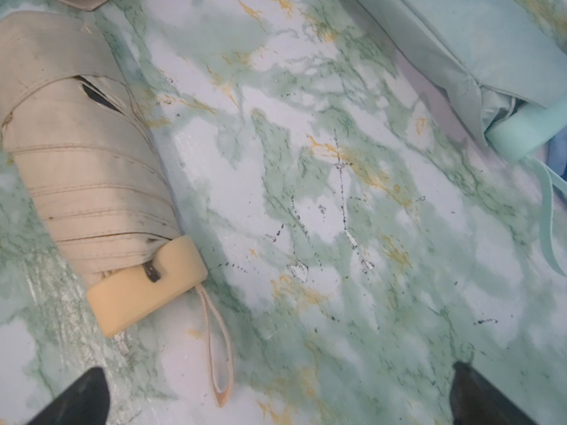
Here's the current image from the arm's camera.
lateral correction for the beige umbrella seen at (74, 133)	9.3 cm to the left
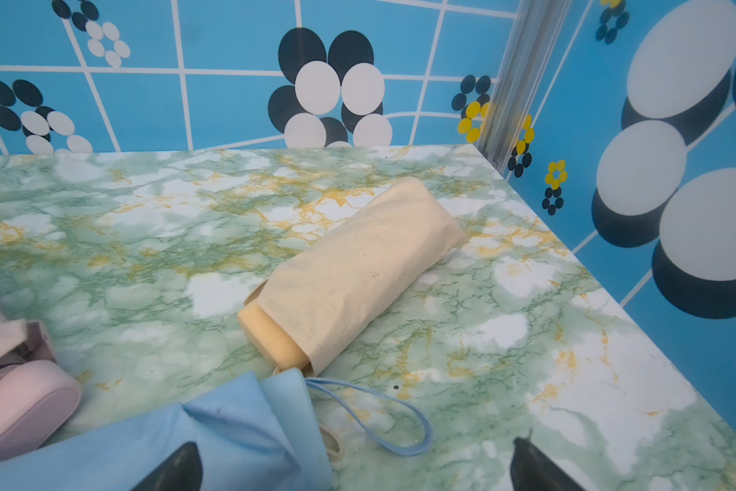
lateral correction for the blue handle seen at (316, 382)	2.0 cm to the left
